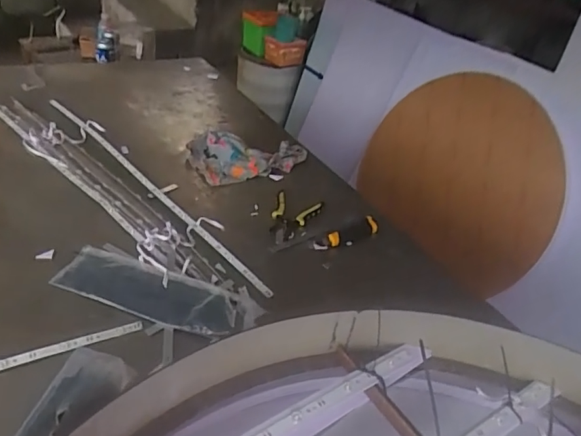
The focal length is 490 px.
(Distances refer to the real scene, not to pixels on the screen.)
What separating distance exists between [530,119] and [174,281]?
4.755 feet

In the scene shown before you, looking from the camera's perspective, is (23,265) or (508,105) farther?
(508,105)

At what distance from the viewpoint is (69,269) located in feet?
2.711

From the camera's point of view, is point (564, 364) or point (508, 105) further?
point (508, 105)

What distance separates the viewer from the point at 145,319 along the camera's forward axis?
74.7cm

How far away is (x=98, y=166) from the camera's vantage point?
1.093 meters

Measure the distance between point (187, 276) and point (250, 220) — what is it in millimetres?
225

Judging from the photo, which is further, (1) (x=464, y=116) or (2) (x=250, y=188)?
(1) (x=464, y=116)

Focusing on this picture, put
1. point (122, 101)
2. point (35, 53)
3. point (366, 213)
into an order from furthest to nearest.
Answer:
point (35, 53) > point (122, 101) > point (366, 213)

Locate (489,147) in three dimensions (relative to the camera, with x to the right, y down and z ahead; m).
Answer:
(0.766, -0.271, 1.890)

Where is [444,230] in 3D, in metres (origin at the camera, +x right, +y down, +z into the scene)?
(0.630, 0.049, 2.004)

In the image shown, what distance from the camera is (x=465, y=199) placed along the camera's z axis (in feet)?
6.462

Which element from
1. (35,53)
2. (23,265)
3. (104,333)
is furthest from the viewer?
(35,53)

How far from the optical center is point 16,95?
1.372 meters

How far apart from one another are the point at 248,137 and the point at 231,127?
0.057 meters

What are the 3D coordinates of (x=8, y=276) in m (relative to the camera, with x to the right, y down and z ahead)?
(-0.471, 0.098, 0.818)

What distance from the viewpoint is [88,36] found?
2162 mm

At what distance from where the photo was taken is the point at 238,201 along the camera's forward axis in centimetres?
106.8

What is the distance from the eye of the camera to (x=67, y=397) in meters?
0.643

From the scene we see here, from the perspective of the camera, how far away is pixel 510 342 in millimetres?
648

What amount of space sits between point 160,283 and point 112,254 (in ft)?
0.406

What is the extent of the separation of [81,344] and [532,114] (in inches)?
63.24

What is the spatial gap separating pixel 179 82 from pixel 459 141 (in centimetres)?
112.0
